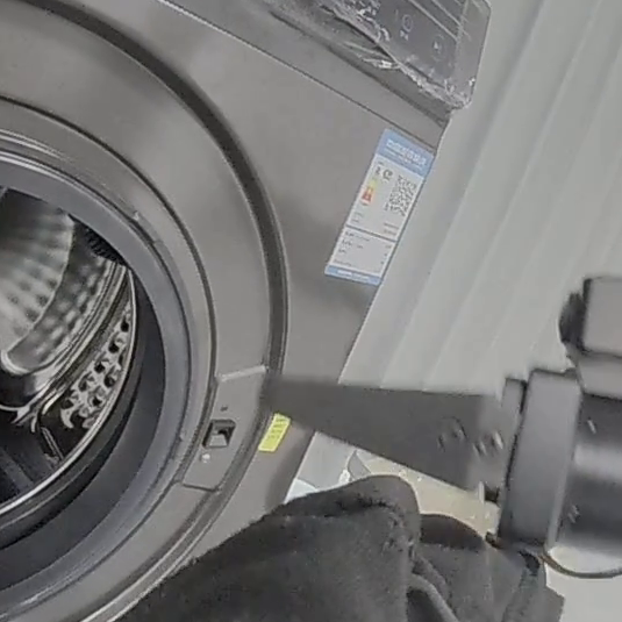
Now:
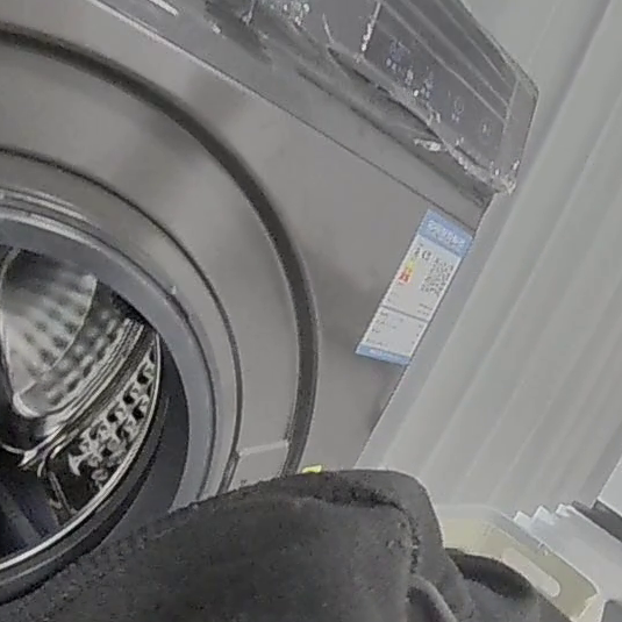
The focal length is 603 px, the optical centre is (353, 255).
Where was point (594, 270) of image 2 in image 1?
[573, 202]
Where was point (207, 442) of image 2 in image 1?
[184, 369]
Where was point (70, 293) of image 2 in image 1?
[49, 251]
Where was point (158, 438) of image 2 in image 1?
[138, 376]
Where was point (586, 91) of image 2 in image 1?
[552, 22]
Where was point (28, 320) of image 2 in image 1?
[11, 281]
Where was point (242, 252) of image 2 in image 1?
[202, 178]
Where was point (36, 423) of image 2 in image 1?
[25, 380]
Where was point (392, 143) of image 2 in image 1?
[342, 64]
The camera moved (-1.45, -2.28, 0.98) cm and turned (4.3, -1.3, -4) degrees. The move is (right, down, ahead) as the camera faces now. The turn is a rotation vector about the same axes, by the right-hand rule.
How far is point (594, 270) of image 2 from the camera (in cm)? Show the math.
In image 1: (573, 202)
Lens distortion: too large to triangulate
Depth ~ 153.2 cm
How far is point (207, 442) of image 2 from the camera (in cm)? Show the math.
In image 1: (184, 369)
Lens distortion: too large to triangulate
Depth ~ 35.9 cm
